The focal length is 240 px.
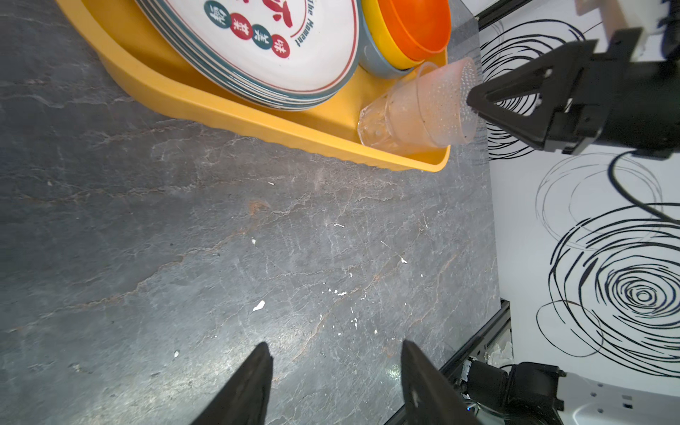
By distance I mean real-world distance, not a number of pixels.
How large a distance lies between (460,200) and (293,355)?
1.415 ft

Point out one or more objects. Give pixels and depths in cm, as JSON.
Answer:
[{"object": "table", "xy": [184, 239], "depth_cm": 17.8}]

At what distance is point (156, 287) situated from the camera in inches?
6.54

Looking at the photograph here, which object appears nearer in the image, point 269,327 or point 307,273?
point 269,327

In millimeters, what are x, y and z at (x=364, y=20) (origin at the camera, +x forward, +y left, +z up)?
(253, -30, 196)

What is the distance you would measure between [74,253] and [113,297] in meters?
0.033

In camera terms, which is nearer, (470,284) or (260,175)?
(260,175)

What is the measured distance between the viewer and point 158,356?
0.540ft

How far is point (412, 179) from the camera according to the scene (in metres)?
0.383

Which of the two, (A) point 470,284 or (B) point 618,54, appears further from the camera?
(A) point 470,284

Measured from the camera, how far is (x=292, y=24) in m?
0.214

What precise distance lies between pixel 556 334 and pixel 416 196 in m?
0.547

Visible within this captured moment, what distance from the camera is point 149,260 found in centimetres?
16.4

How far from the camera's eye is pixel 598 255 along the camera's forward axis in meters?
0.524

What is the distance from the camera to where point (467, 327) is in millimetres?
486

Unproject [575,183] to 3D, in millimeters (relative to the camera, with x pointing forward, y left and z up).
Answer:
(543, -546, 71)

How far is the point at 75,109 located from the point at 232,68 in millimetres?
97

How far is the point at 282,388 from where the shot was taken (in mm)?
222
